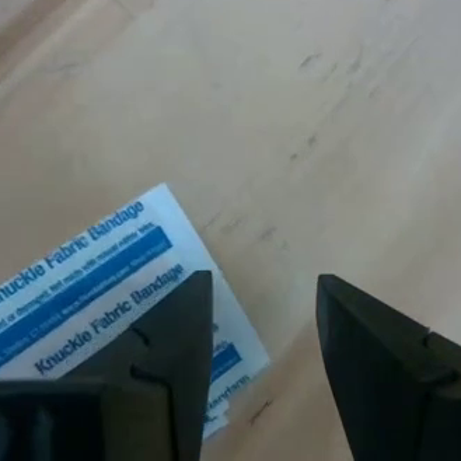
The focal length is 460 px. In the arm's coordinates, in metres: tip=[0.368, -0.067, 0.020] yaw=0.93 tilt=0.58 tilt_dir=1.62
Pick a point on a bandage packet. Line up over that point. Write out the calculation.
Bandage packet: at (55, 306)
Spot straight below the gripper: (249, 286)
Offset right in the image ~ -0.047 m
Offset up in the image ~ -0.001 m
Image right, in the arm's axes = (cos(yaw), sin(yaw)) = (cos(0.93), sin(0.93)) = (0.598, 0.802)
Image up, in the arm's axes = (-sin(yaw), cos(yaw)) = (-0.802, 0.598)
Move = offset right * image right + offset up * image up = -0.047 * (0.598, 0.802) + (-0.001) * (-0.802, 0.598) = (-0.027, -0.038) m
Goal = tip + move = (0.368, -0.067) + (-0.027, -0.038) = (0.341, -0.105) m
Length of the move = sqrt((-0.027)**2 + (-0.038)**2) = 0.047 m
Lined up before the move (within 0.02 m)? 0.047 >= 0.02, so no
